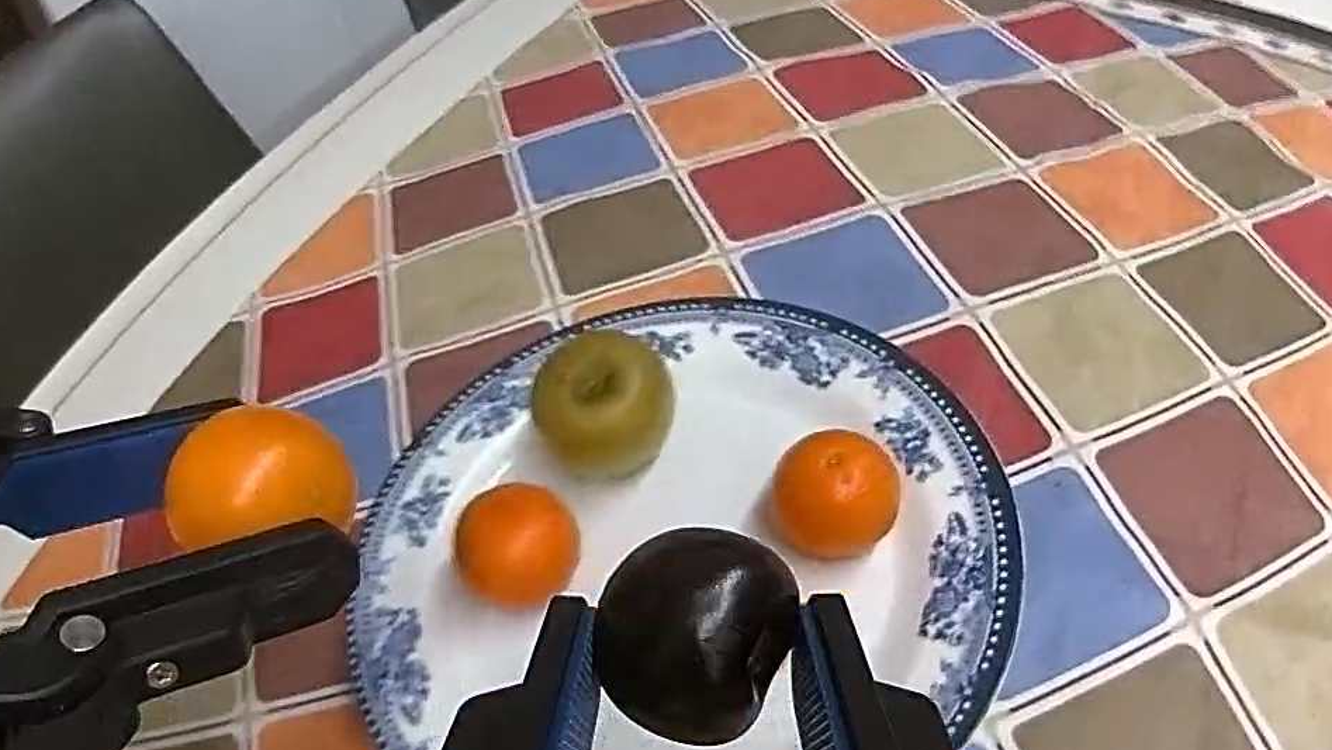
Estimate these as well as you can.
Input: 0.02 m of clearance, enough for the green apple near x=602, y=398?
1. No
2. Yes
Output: 1
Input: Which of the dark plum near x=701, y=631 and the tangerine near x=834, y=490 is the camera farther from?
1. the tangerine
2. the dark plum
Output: 1
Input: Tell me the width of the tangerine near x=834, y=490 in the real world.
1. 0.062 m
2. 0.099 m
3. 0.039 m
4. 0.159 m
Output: 3
